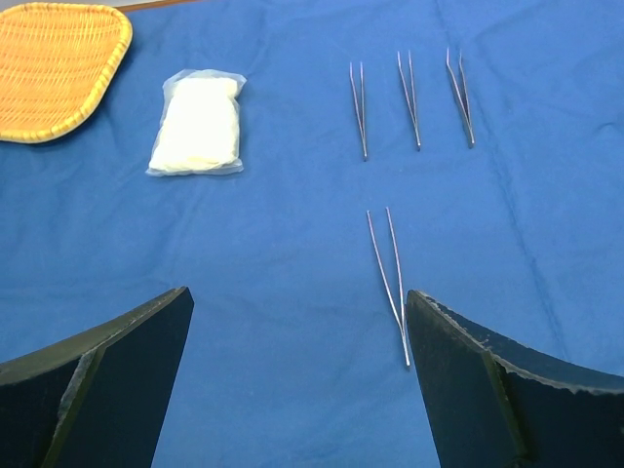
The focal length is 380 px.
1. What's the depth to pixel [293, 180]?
350 millimeters
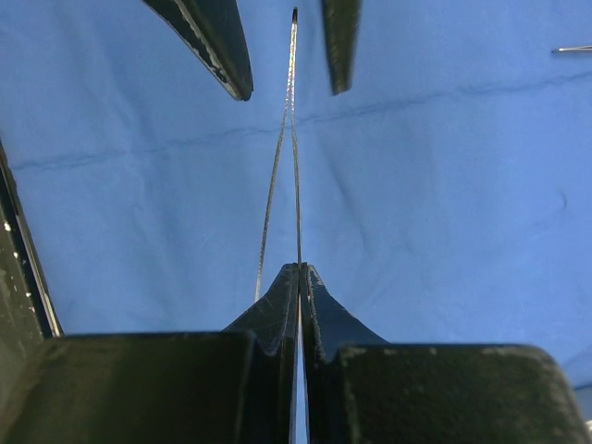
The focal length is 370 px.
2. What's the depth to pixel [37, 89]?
265 millimeters
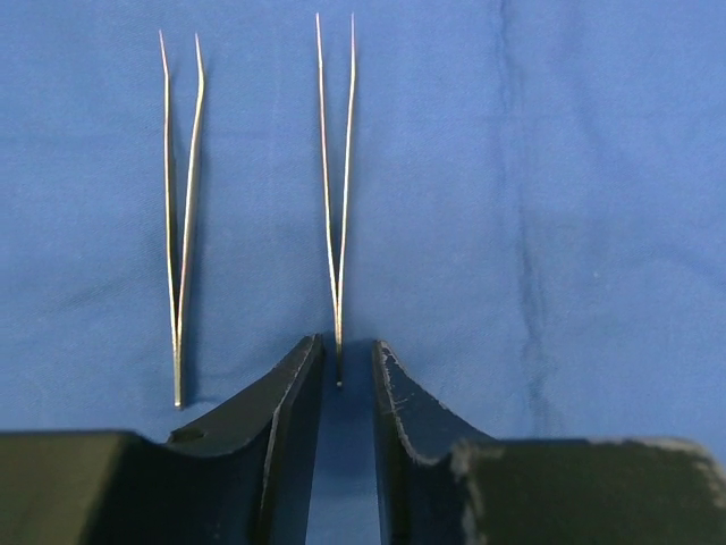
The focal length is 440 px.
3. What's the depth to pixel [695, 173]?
157 millimeters
